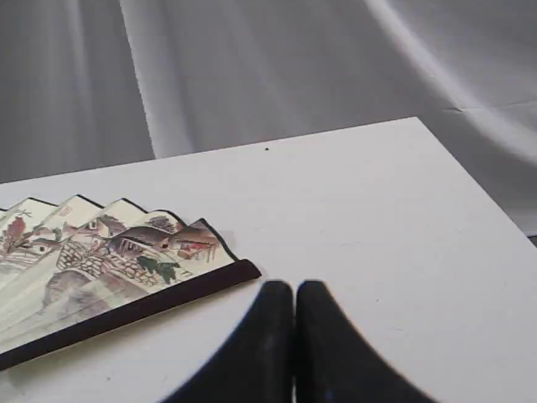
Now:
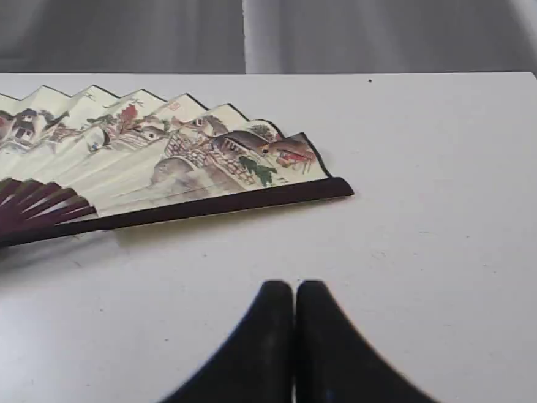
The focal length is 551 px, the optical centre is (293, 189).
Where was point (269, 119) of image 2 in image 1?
[167, 208]
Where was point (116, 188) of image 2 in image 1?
[4, 320]
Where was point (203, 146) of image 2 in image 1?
[98, 252]
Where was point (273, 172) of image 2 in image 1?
[176, 267]
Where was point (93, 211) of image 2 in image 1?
out of view
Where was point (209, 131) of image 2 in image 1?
[105, 233]
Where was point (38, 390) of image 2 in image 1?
out of view
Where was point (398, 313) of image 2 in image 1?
hidden
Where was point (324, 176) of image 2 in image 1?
[230, 260]
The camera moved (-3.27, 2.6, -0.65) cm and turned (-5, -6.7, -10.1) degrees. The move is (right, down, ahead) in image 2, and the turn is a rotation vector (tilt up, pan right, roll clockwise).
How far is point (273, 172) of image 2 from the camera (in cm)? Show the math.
Match in image 1: (176, 267)
Lens distortion: small
Corrected for the turn = (176, 267) rotated by (5, 6.7, 10.1) degrees = (235, 202)
Parallax in x = 235 - 273 = -38 px
Pixels from centre = 235 - 293 = -58 px
Depth = (focal length * move right - pixels from centre * move ahead) / parallax = (551 * (-3.27) - (-58) * (-0.65)) / (-38) = (-1801.77 - 37.7) / (-38) = -1839.47 / (-38) = 48.4 cm
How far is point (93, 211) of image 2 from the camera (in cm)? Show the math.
Match in image 1: out of view, so can't triangulate
Depth: about 42.1 cm
